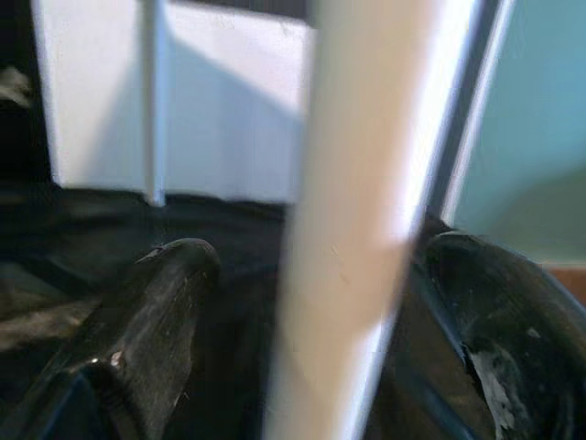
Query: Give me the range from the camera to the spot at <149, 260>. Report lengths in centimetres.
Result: Roughly 8.1 cm.
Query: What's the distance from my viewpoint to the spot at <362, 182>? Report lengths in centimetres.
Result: Roughly 8.3 cm.
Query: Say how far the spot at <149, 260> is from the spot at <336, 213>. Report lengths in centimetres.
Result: Roughly 4.3 cm.
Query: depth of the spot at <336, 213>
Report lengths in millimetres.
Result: Roughly 86 mm.
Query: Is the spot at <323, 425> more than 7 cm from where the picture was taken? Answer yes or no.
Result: Yes.
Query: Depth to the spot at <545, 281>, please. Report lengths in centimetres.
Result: Roughly 6.7 cm.
